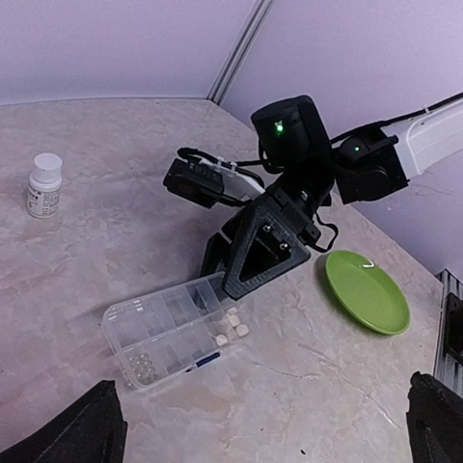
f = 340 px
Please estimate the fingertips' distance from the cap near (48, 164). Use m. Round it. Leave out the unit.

0.28

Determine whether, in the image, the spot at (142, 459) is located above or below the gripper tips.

below

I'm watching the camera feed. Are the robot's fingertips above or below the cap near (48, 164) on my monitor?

below

